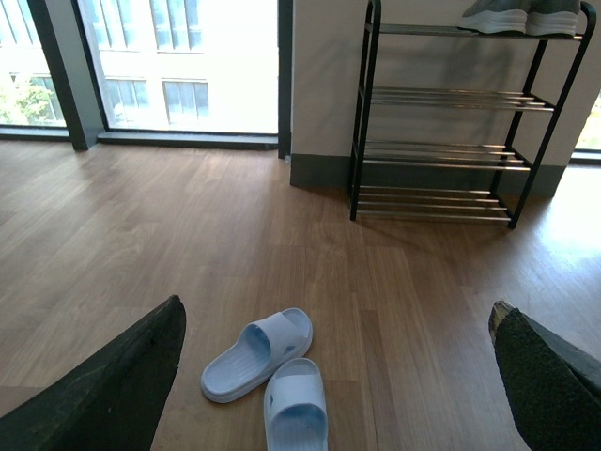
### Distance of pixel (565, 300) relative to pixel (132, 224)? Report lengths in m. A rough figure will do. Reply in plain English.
The direct distance between pixel (132, 224) and pixel (565, 300) works out to 1.10 m.

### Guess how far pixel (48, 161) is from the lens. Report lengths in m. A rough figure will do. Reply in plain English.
The camera's distance to pixel (48, 161) comes out to 1.51 m.

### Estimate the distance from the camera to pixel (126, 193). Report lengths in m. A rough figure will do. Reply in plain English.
The picture puts pixel (126, 193) at a depth of 1.25 m.

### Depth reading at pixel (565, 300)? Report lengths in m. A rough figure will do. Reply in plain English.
From where the picture was taken, pixel (565, 300) is about 0.81 m away.

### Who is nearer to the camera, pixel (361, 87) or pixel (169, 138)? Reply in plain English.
Between pixel (361, 87) and pixel (169, 138), the one more in the foreground is pixel (361, 87).

